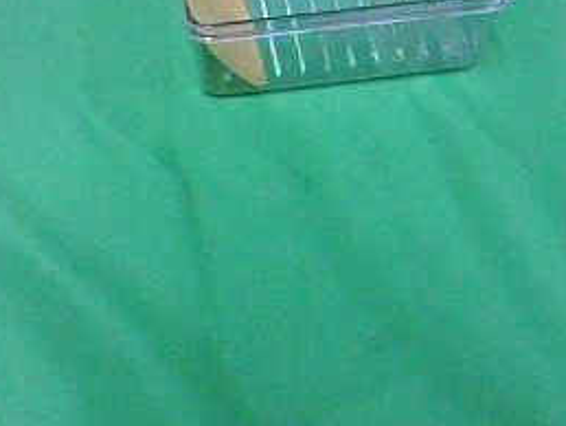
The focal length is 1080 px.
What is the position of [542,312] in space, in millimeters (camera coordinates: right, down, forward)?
(95, 36, 410)

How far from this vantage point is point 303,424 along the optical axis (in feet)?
1.26

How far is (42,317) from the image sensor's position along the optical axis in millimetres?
401

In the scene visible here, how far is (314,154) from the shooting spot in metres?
0.45

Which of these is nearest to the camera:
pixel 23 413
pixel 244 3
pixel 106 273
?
pixel 23 413

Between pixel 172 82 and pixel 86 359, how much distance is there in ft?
0.43

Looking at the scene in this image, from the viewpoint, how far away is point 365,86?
18.32 inches

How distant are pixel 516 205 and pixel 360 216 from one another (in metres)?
0.06

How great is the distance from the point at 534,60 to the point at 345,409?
0.608 ft

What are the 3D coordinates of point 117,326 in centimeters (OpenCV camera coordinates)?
(-6.0, 4.1, 40.0)

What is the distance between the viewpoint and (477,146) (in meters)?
0.45

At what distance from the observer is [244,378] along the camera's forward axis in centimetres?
39.1

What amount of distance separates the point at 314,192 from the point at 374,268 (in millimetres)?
41

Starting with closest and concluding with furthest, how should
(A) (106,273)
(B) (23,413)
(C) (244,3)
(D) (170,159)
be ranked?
(B) (23,413) < (A) (106,273) < (D) (170,159) < (C) (244,3)

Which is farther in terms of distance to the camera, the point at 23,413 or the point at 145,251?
the point at 145,251

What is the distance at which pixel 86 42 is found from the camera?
475 millimetres

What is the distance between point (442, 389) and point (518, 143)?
0.381 feet

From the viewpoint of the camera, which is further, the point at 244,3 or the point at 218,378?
the point at 244,3

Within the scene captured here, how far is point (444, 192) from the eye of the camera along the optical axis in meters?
0.44

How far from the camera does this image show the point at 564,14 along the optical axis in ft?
1.62

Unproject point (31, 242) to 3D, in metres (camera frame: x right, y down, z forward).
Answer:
(-0.097, 0.011, 0.418)

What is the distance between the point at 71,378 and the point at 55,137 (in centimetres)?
10.7
